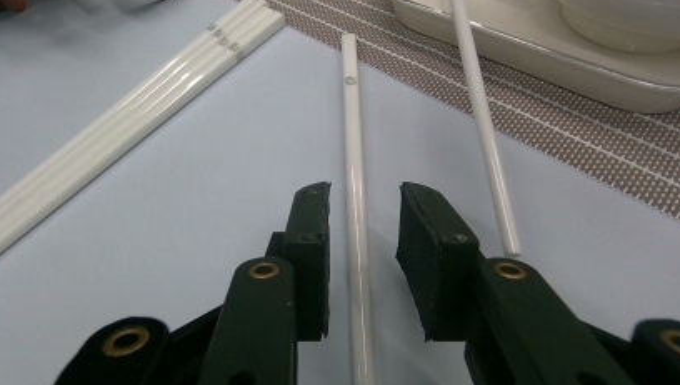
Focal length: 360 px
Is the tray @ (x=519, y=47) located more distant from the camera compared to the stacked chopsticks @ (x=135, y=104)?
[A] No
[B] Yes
A
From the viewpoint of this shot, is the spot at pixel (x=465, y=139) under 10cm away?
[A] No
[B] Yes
A
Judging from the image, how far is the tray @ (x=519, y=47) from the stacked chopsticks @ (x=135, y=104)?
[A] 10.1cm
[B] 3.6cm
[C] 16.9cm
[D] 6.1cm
C
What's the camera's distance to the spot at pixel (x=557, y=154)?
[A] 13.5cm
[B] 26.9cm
A
